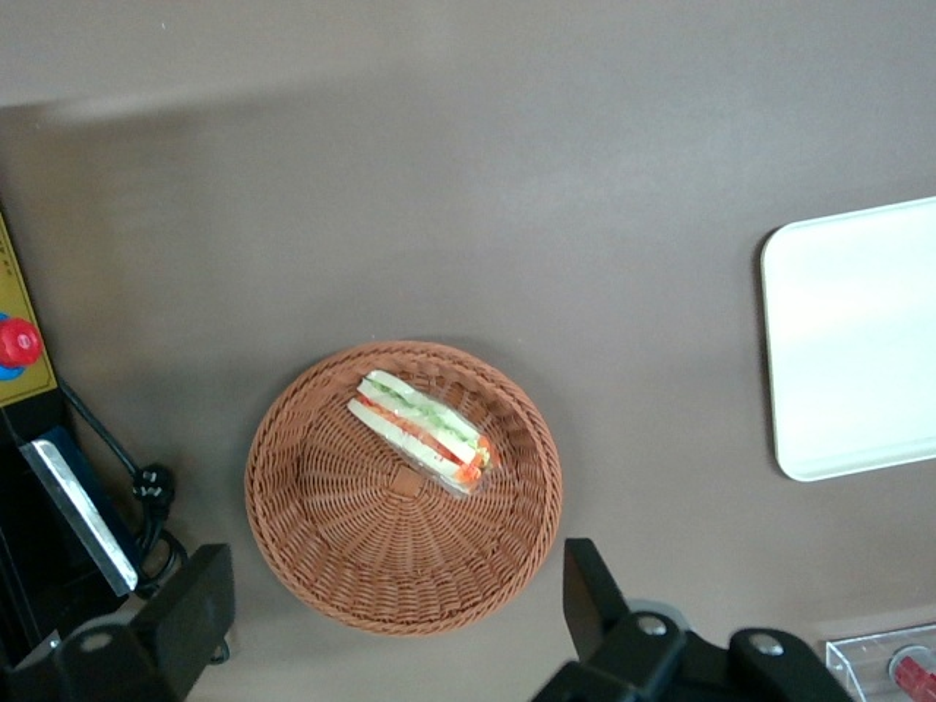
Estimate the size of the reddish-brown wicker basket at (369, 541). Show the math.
Actual size ≈ 28.9 cm
Edges: (246, 488), (560, 488)
Size in the image = 560 − 246 = 314 px
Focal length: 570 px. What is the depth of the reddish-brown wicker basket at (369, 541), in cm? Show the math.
Depth = focal length × actual size ÷ size in the image = 570 × 28.9 ÷ 314 = 52.5 cm
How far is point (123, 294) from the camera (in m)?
0.534
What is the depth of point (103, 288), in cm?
53.2
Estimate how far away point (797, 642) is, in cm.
9.5
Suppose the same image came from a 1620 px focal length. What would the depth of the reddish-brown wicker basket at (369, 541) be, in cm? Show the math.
Depth = focal length × actual size ÷ size in the image = 1620 × 28.9 ÷ 314 = 149.1 cm
